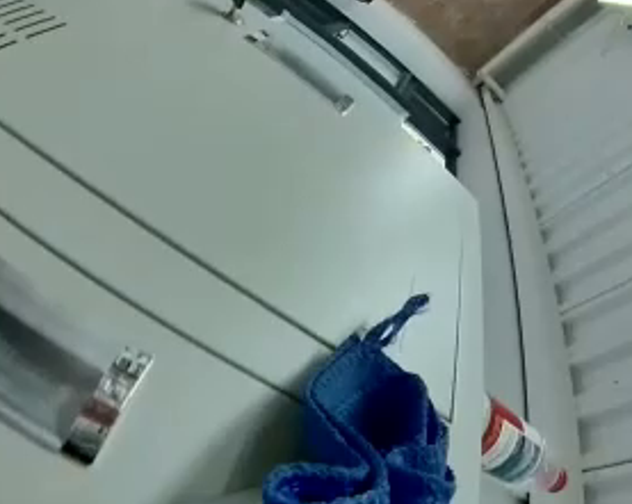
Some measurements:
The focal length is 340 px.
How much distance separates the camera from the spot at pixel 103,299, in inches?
4.4 inches
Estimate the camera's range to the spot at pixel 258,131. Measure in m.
0.213 meters
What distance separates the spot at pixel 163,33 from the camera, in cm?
22.2 centimeters
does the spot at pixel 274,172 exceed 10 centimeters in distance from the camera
Yes
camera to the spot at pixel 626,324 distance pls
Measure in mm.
954 millimeters
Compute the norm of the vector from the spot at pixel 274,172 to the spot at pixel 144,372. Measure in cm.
13.0 centimeters
